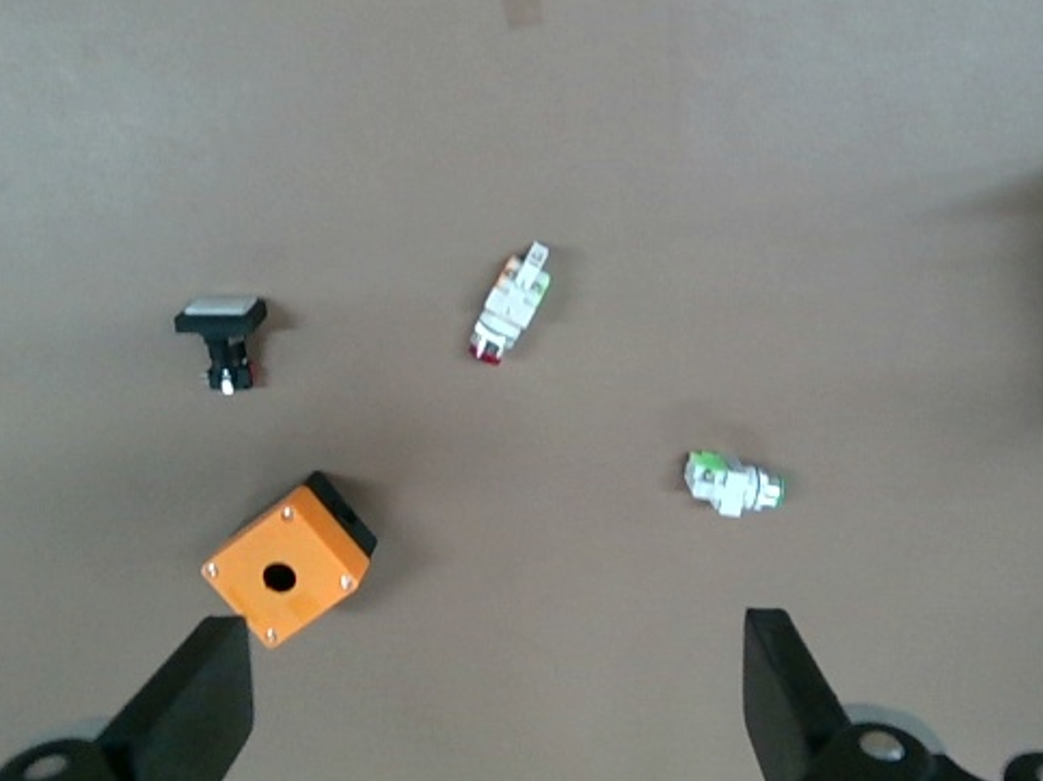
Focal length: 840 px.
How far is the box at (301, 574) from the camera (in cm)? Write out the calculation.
Actual size ≈ 7.5 cm
Endpoints: (259, 517), (329, 610)
Size in pixels = √((329 - 259)² + (610 - 517)²) = 116 px
Depth = focal length × actual size / size in pixels = 840 × 7.5 / 116 = 54.3 cm
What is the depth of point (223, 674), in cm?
13.8
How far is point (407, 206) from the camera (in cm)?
55.3
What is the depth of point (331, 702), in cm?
62.1
